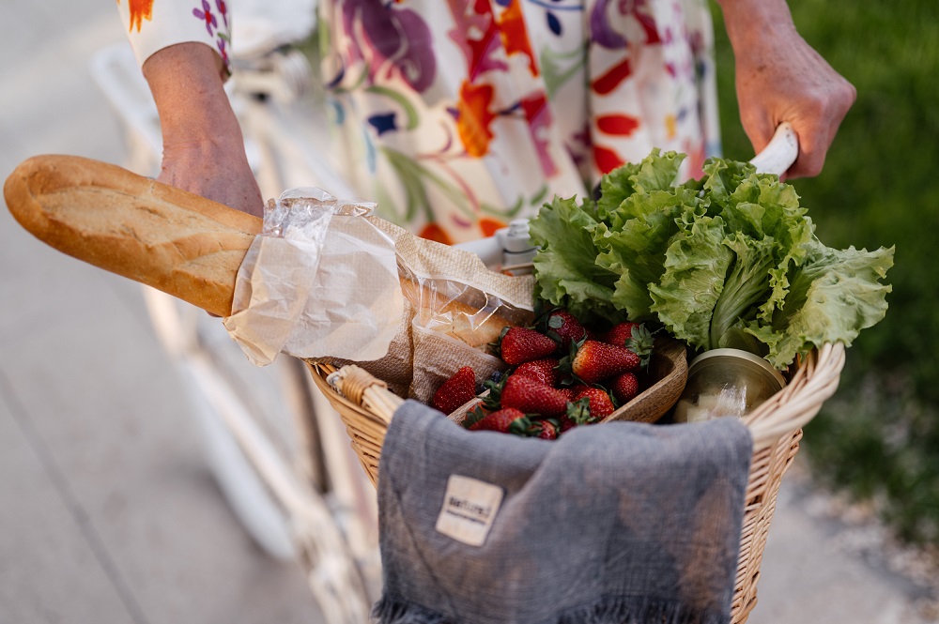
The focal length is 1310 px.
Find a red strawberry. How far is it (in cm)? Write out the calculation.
Position in the image: (602, 361)
Opposite edges: (570, 363), (639, 358)
Apparent size = √((639 - 570)² + (363 - 358)²) = 69 px
True size ≈ 5.1 cm
Distance = focal length × true size / apparent size = 1310 × 5.1 / 69 = 96.8 cm
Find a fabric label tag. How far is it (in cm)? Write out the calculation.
Position in the image: (469, 509)
Opposite edges: (457, 540), (478, 479)
Apparent size = √((478 - 457)² + (540 - 479)²) = 65 px
True size ≈ 4.1 cm
Distance = focal length × true size / apparent size = 1310 × 4.1 / 65 = 82.6 cm
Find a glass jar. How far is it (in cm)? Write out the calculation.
Position in the image: (726, 385)
Opposite edges: (675, 404), (777, 371)
Apparent size = √((777 - 675)² + (404 - 371)²) = 107 px
True size ≈ 7.8 cm
Distance = focal length × true size / apparent size = 1310 × 7.8 / 107 = 95.5 cm
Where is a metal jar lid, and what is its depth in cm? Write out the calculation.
Position in the image: (740, 357)
Opposite edges: (692, 359), (785, 378)
Apparent size = √((785 - 692)² + (378 - 359)²) = 95 px
True size ≈ 6.8 cm
Distance = focal length × true size / apparent size = 1310 × 6.8 / 95 = 93.8 cm
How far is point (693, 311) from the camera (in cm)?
94.5
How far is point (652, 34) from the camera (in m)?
1.209
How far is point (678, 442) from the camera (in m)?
0.815
